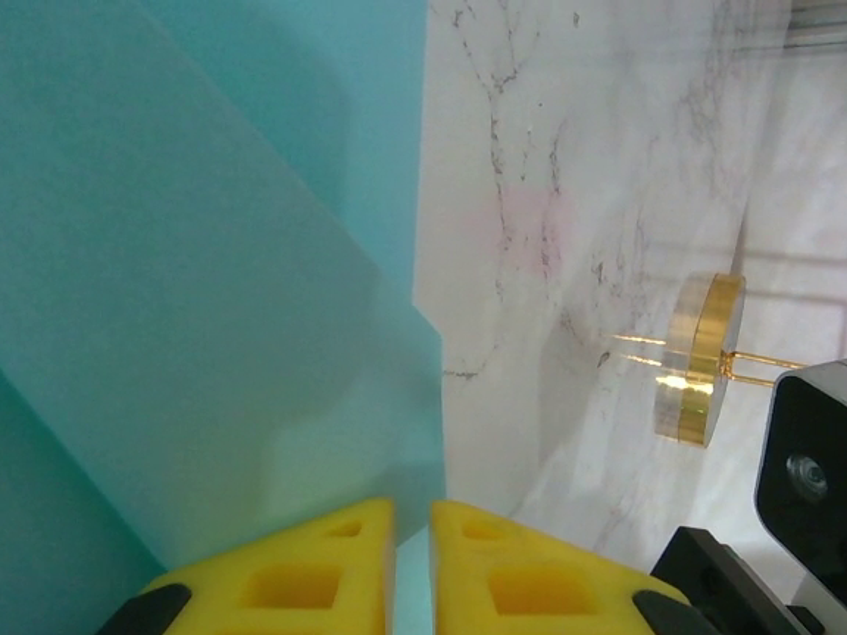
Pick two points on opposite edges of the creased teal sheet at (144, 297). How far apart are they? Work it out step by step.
Physical size ≈ 4.0 cm
Edge pixels: (24, 398), (293, 174)
Size in pixels = √((293 - 24)² + (398 - 174)²) = 350 px
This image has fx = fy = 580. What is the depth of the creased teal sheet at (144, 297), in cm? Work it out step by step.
Distance = focal length · physical size / size in pixels = 580 · 4.0 / 350 = 6.6 cm
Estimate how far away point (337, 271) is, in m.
0.086
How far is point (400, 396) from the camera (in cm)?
10.9
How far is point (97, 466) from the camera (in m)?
0.062
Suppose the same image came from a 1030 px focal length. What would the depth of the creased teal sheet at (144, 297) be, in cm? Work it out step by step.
Distance = focal length · physical size / size in pixels = 1030 · 4.0 / 350 = 11.8 cm
